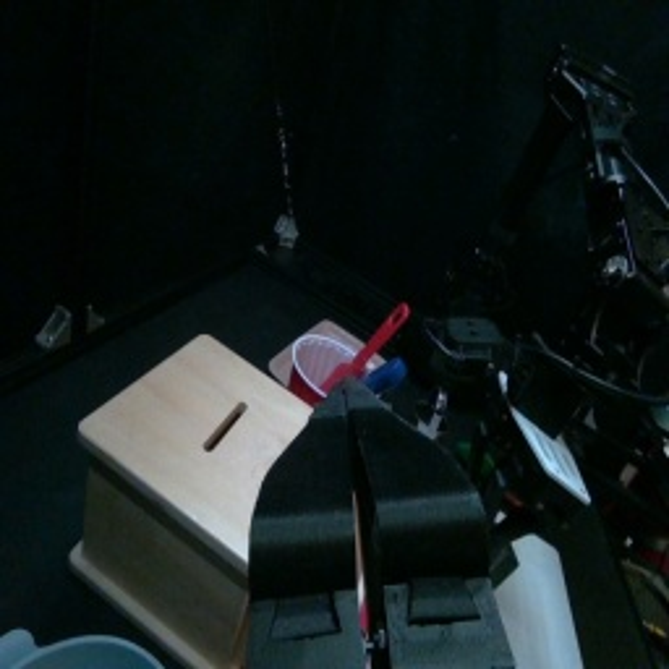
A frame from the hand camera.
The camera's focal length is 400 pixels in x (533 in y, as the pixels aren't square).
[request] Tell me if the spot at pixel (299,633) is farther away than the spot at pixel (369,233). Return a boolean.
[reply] false
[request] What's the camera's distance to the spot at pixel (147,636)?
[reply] 302 mm
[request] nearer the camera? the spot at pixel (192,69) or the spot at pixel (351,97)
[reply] the spot at pixel (192,69)
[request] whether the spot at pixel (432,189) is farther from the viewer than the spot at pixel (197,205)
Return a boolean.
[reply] true
